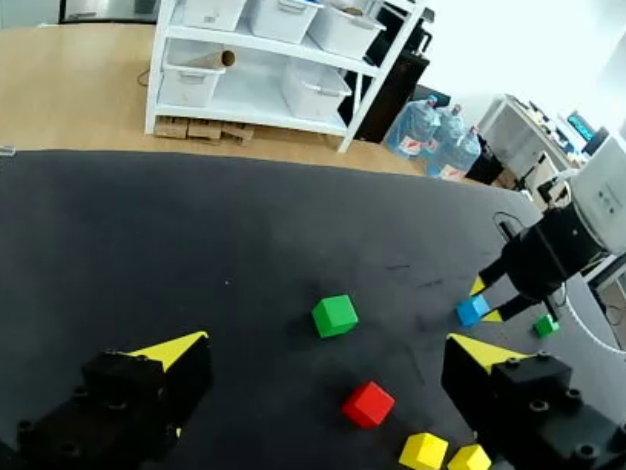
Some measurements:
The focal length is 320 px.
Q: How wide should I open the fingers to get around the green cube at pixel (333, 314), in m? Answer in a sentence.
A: A gripper closing on the green cube at pixel (333, 314) needs an opening of about 0.040 m.
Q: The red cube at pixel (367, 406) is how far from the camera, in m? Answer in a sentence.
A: The distance between the lens and the red cube at pixel (367, 406) is 0.242 m.
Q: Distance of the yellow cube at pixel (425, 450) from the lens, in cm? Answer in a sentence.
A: The camera sees the yellow cube at pixel (425, 450) at a depth of 22.6 cm.
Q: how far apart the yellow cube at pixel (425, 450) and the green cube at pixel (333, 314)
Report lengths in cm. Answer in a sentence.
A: Measured point to point, the yellow cube at pixel (425, 450) and the green cube at pixel (333, 314) are 16.0 cm apart.
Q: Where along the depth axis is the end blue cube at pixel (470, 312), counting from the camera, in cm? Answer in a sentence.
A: The end blue cube at pixel (470, 312) has a depth from the camera of 38.0 cm.
